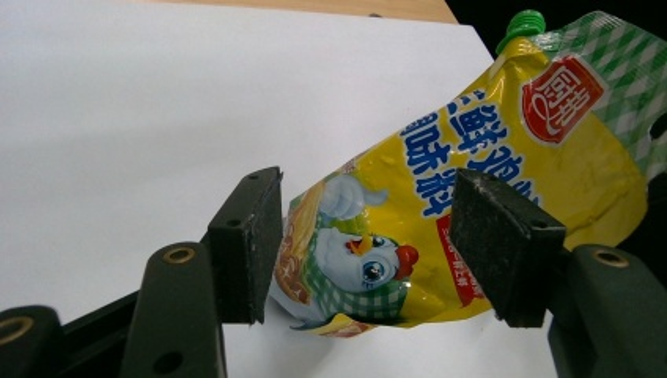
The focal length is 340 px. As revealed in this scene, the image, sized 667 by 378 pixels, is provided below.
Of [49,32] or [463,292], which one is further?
[49,32]

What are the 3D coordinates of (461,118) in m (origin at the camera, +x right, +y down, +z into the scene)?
(0.060, -0.033, 0.159)

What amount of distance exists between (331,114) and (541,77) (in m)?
0.191

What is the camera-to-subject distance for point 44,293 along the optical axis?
15.6 cm

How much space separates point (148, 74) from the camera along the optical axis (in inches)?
8.92

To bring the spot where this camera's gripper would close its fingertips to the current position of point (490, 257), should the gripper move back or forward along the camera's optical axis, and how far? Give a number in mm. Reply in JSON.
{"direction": "back", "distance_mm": 27}

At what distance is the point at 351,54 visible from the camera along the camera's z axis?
0.367 m

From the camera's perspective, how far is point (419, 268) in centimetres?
14.5

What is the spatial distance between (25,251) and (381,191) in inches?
6.66

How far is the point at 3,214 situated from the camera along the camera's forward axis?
159 mm

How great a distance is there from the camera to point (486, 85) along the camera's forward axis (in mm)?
163

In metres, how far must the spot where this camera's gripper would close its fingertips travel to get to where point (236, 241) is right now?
0.050

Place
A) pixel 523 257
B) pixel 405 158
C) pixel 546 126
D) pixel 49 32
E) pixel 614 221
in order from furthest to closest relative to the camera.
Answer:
pixel 49 32, pixel 405 158, pixel 546 126, pixel 614 221, pixel 523 257

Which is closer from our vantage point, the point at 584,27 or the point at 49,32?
the point at 584,27

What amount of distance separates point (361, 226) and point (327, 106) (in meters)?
0.181

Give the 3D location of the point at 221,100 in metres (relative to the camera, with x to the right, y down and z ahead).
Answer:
(-0.083, -0.066, 0.251)

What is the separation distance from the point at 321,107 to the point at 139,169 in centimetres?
16.2

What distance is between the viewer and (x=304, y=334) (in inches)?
8.54

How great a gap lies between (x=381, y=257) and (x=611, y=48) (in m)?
0.124

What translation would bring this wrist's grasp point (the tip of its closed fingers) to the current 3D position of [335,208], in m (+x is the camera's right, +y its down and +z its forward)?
(-0.009, 0.008, 0.057)

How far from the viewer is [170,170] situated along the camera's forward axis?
210 millimetres

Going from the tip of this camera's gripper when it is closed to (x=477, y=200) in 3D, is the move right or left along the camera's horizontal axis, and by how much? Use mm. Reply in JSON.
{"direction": "right", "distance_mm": 29}

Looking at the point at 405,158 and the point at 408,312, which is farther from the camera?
the point at 405,158

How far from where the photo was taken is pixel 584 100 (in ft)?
0.439

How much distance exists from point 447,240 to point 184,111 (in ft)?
0.618

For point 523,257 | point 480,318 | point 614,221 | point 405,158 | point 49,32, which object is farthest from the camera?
point 480,318

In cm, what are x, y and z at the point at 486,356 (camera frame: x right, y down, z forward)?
(13.8, 15.0, 30.4)
